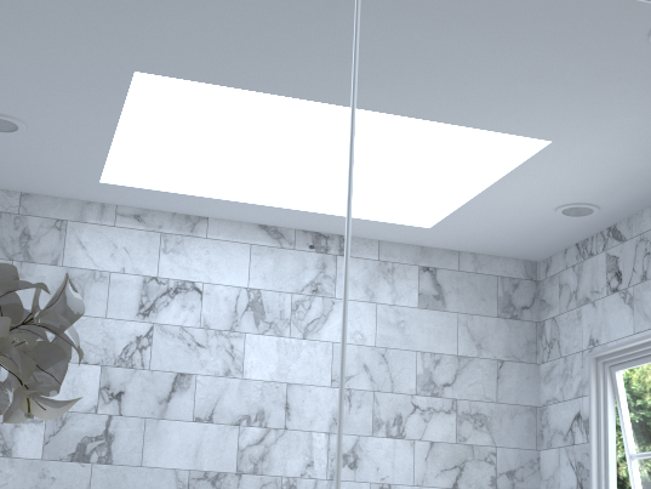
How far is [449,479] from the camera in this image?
5697 millimetres

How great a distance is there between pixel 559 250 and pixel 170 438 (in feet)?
8.45

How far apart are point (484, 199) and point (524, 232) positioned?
0.36 m

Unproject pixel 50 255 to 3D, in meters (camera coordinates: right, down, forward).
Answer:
(-1.61, 0.07, 6.28)

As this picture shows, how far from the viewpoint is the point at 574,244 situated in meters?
6.44

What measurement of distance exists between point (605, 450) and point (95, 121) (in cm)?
332

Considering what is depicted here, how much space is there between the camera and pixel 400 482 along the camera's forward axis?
5.66 meters

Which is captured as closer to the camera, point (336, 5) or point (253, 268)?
point (336, 5)

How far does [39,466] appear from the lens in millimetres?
5572

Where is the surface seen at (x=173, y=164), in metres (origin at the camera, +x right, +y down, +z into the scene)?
(-0.91, -0.48, 6.49)

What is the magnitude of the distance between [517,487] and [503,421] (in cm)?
39

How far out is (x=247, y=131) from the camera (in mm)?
6662

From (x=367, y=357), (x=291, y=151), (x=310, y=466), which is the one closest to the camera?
(x=310, y=466)

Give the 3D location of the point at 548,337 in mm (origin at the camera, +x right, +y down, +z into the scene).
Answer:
(1297, 544, 6250)

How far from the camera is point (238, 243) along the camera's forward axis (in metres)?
6.46

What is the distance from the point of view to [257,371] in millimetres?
5997

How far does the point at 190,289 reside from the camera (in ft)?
20.5

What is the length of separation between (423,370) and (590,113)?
1.68 m

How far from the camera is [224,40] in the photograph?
5873 mm

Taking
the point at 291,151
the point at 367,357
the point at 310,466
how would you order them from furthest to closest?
the point at 291,151 > the point at 367,357 > the point at 310,466

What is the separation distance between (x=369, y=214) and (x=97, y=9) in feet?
6.36

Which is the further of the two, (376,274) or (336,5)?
(376,274)
